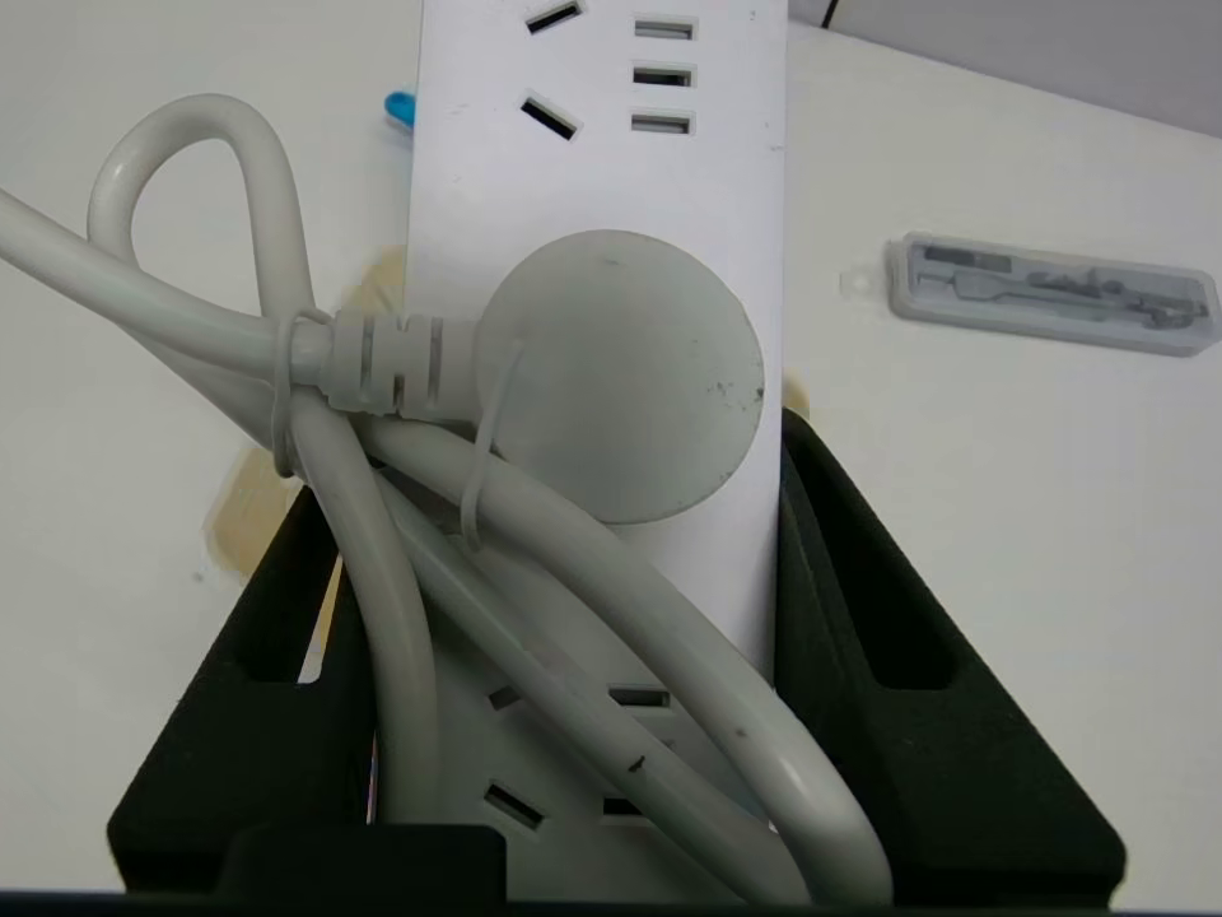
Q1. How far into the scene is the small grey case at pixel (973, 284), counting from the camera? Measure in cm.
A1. Maybe 34.7 centimeters.

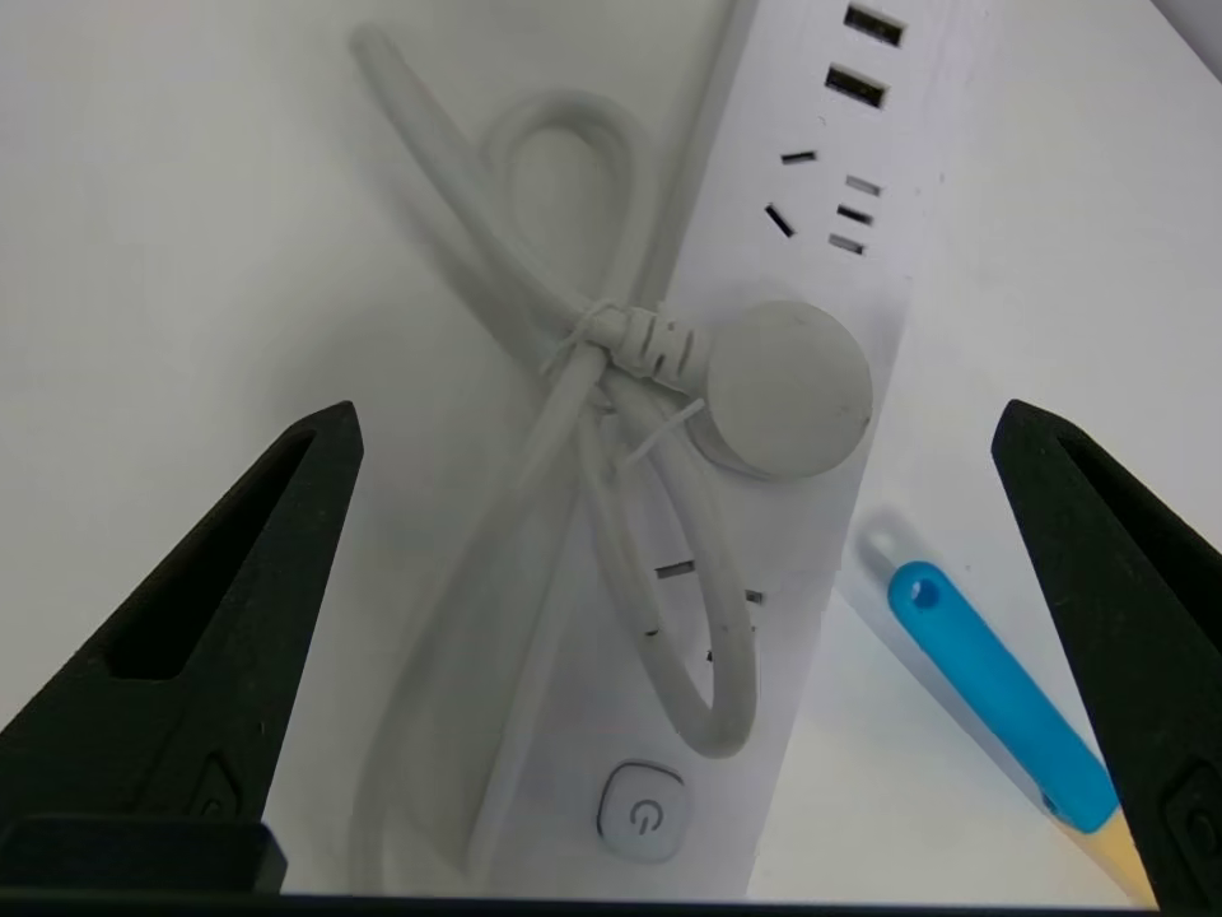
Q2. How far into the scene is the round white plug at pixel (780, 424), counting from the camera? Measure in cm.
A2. Maybe 15.0 centimeters.

